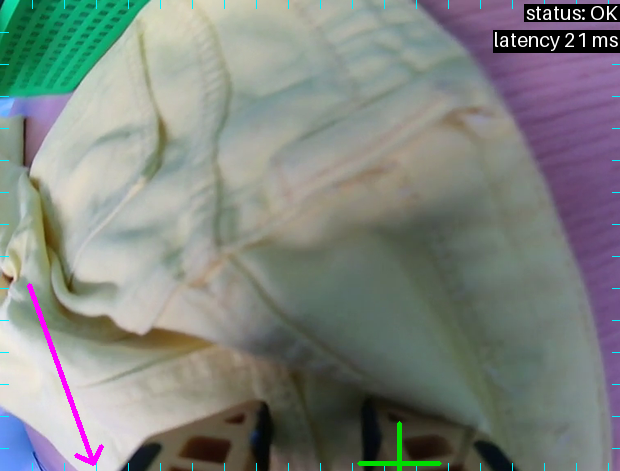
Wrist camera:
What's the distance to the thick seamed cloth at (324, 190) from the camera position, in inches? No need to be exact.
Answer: 4
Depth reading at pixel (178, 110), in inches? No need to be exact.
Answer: 5
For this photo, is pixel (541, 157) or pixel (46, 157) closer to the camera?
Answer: pixel (541, 157)
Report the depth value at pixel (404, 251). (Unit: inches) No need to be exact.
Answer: 3
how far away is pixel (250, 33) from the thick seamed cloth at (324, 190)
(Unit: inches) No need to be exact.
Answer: 3
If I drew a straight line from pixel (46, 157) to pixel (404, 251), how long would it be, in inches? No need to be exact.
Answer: 10
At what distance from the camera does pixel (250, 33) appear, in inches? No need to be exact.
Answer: 4
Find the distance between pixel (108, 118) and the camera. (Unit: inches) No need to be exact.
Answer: 6
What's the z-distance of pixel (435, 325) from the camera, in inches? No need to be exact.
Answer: 3
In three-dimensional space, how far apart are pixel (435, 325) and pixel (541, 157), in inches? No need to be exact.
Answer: 2
